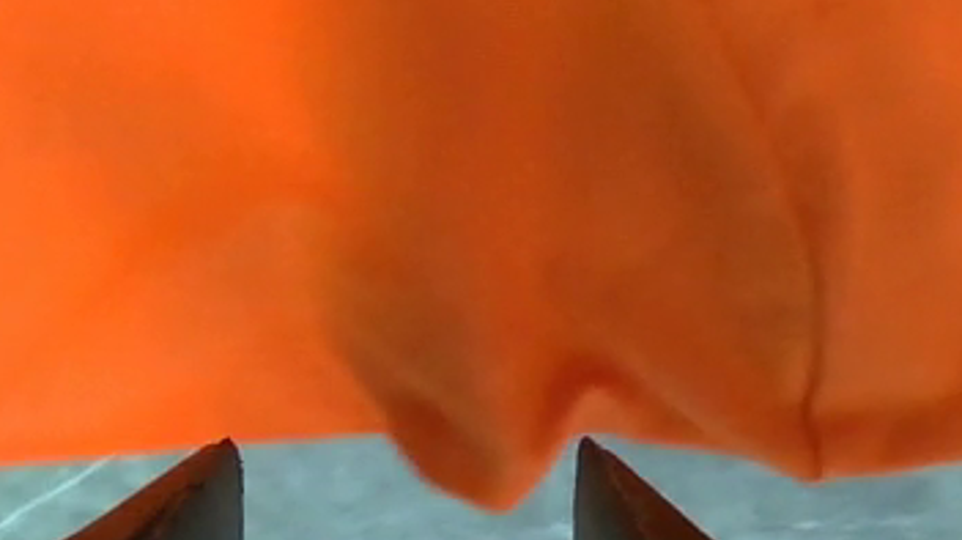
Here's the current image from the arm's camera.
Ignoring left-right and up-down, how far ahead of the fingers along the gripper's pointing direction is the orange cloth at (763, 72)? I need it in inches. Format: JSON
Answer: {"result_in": 1.7}
